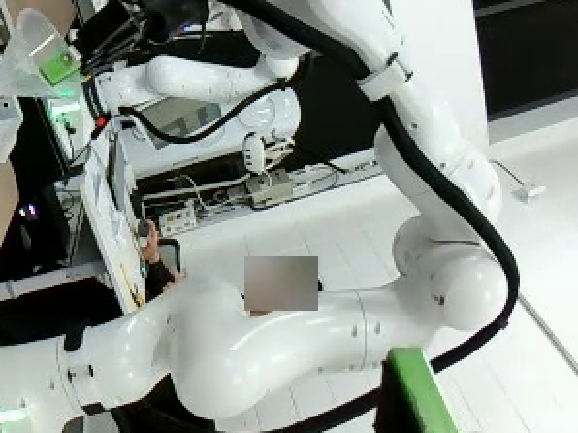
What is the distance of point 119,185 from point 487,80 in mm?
3584

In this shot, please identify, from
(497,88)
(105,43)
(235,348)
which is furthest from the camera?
(497,88)

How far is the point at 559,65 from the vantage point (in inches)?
206.47

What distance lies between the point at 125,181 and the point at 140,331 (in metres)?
1.732

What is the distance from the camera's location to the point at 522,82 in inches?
205.68

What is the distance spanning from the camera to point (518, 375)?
331.5 centimetres

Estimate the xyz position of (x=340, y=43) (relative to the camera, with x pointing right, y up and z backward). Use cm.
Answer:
(5.6, 17.7, -71.0)

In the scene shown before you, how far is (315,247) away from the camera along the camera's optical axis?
4.610 meters

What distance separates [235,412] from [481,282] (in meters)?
0.334

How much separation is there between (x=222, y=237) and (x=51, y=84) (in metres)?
4.312

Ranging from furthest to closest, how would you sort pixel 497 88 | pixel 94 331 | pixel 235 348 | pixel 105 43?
pixel 497 88
pixel 94 331
pixel 235 348
pixel 105 43

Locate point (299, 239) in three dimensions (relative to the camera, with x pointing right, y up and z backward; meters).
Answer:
(0.075, -0.158, -4.737)

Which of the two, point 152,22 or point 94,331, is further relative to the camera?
point 94,331

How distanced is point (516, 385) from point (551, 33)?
3.011m

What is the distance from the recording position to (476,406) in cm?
320.7

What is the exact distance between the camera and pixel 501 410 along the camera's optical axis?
10.357 ft

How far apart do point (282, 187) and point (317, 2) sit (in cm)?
447.0

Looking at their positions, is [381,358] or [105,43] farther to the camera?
[381,358]

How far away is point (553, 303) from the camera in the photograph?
3.692 m

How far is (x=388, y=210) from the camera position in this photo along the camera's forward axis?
4803 mm

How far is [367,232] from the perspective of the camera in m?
4.642

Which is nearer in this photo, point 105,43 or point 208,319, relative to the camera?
point 105,43

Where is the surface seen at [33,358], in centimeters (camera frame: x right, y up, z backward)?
(-32.1, -18.5, -84.4)
